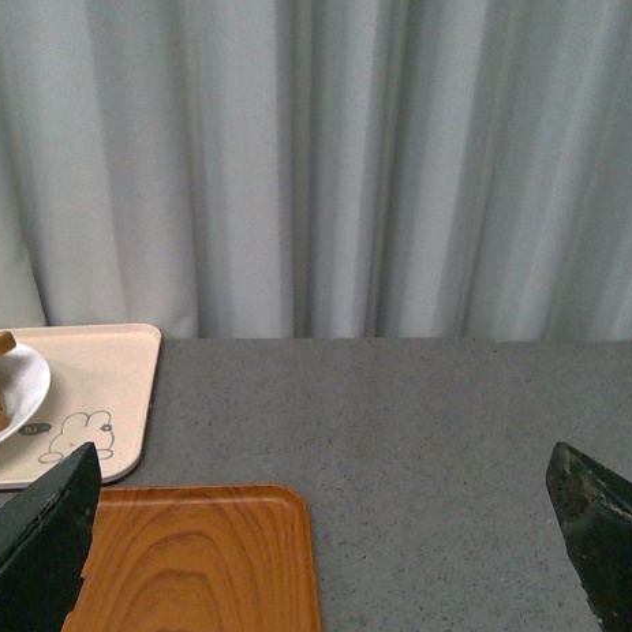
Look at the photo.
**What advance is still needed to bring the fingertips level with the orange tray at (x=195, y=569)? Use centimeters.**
18.1

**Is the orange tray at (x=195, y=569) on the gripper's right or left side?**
left

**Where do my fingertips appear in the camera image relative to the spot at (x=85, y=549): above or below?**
above

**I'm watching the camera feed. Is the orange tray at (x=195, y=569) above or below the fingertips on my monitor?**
below

